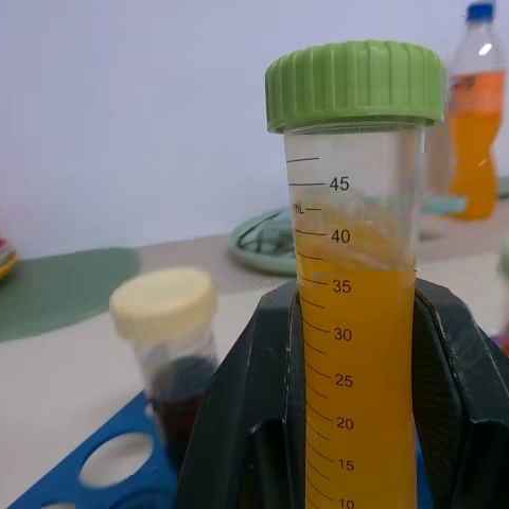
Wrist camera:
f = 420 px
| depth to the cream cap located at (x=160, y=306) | 5.5 in |
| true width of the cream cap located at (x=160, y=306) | 1.3 in |
